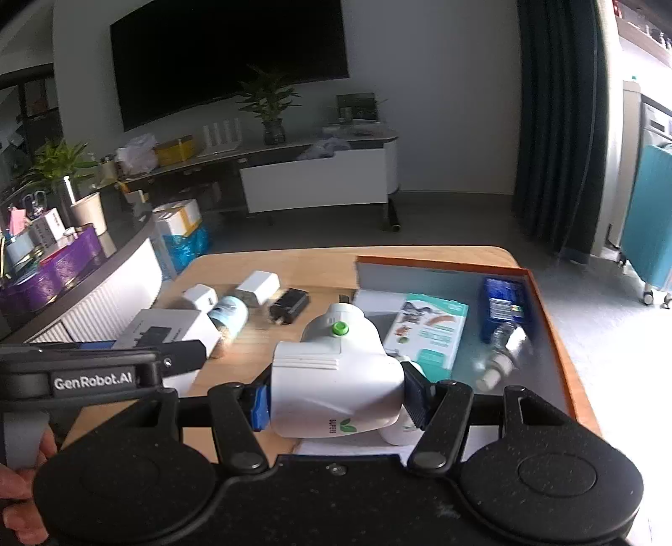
In camera coordinates, the teal-and-white carton near (429, 332) has a depth of 28.9 centimeters.
The blue pack near (502, 303) appears at a camera distance of 30.7 centimeters.
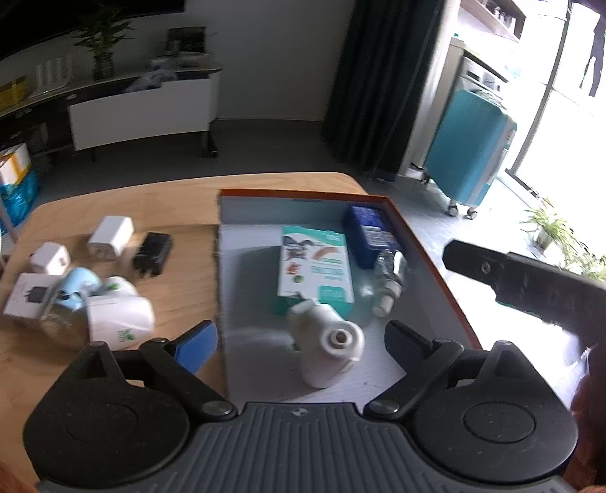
In camera coordinates, the white bottle near (328, 347) has a depth of 17.9 centimeters.
The tray near (420, 284) appears at a camera distance of 28.7 centimeters.
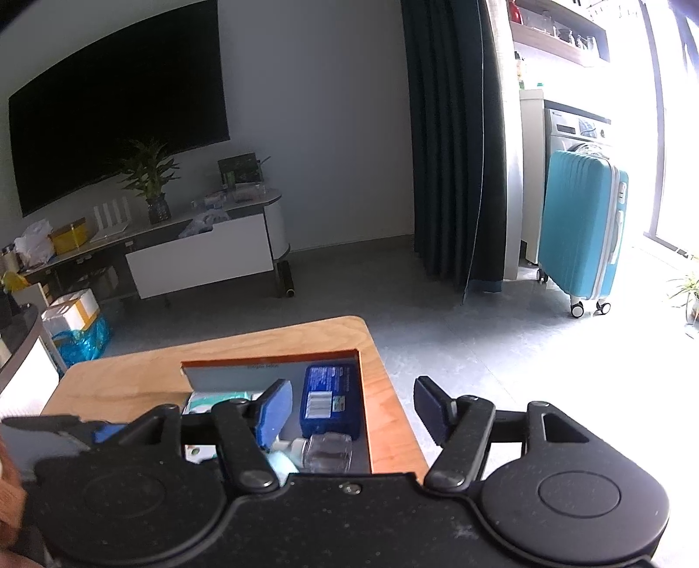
In camera coordinates, the potted plant near (151, 184) has a depth of 111.2 centimeters.
The teal suitcase near (583, 227) appears at a camera distance of 90.6 centimeters.
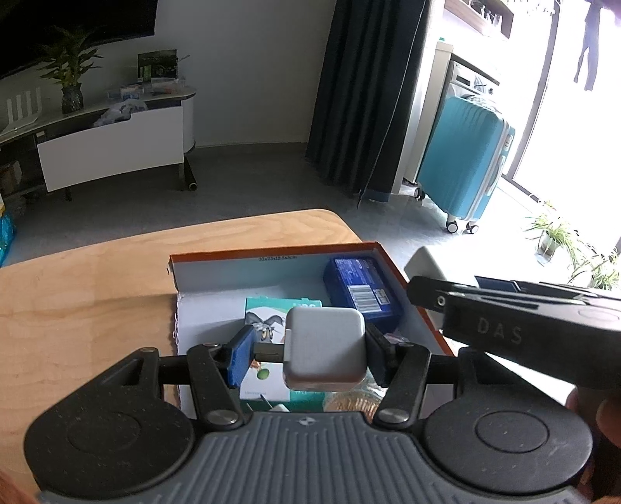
In camera coordinates, the white TV cabinet near (113, 147) has a depth of 77.1 centimeters.
The barcode near (360, 291) appears at a camera distance of 26.8 centimeters.
